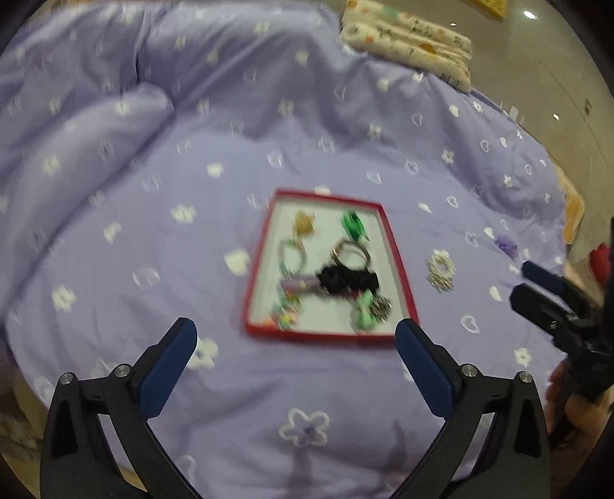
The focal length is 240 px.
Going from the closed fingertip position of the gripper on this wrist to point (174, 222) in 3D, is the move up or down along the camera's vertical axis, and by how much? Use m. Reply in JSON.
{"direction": "up", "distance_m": 0.087}

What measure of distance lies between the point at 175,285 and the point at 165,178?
293mm

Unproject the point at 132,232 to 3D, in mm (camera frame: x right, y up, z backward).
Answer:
(-279, 35, -334)

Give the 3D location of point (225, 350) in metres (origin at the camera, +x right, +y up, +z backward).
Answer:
(-0.077, -0.106, -0.233)

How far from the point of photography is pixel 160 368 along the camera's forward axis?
0.228ft

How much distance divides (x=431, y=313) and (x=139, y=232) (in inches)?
18.99

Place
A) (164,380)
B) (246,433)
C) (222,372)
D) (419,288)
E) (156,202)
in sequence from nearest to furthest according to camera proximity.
(164,380) → (246,433) → (222,372) → (419,288) → (156,202)

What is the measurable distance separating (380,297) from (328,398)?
0.167 metres

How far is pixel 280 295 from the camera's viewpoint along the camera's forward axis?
0.306m

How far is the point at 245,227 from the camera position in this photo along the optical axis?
388 mm

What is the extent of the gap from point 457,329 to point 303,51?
2.242 feet

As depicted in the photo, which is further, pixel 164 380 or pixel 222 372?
pixel 222 372

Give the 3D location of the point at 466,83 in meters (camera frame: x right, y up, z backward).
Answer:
(0.557, 0.553, -0.467)

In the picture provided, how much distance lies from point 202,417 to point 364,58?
79.7 cm

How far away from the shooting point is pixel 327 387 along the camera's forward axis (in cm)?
19.5

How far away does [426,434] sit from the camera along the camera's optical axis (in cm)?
16.2

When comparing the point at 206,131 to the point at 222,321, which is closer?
the point at 222,321

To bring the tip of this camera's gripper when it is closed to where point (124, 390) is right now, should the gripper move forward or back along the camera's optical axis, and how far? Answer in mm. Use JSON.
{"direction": "back", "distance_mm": 79}

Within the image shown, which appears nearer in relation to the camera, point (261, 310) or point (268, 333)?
point (268, 333)

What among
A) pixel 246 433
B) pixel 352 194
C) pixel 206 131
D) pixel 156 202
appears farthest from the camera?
pixel 206 131

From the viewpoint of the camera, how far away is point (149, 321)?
0.235 meters

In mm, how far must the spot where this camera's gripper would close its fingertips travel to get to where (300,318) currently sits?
164

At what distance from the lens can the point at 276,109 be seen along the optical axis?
0.525 meters

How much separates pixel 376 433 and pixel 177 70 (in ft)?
2.889

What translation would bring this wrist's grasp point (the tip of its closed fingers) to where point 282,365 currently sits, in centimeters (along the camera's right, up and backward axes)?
(-1.5, -8.3, -9.9)

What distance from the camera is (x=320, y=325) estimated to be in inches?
11.18

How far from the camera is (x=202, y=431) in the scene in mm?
161
